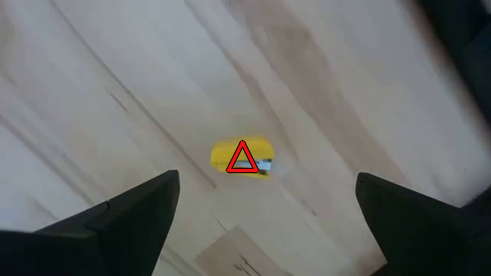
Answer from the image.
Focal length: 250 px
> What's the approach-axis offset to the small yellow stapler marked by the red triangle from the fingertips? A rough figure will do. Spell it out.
four centimetres
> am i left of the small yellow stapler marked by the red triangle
no
